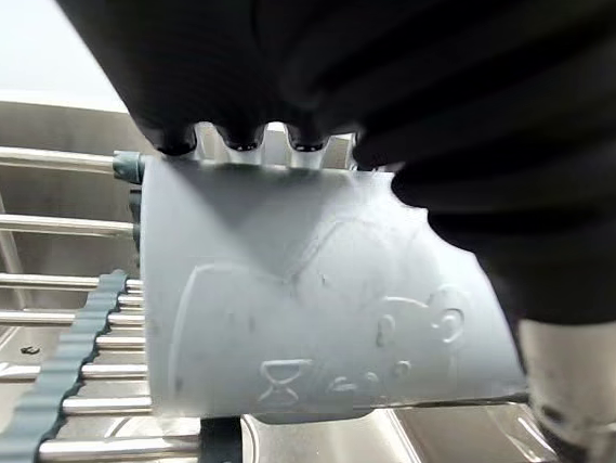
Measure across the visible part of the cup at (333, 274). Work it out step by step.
Actual size ≈ 6.9 cm
Endpoints: (330, 413), (336, 170)
Size in the image = √((336 − 330)² + (413 − 170)²) = 243 px
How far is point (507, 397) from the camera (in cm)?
10.7
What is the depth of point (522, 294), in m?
0.061
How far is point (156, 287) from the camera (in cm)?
8.1
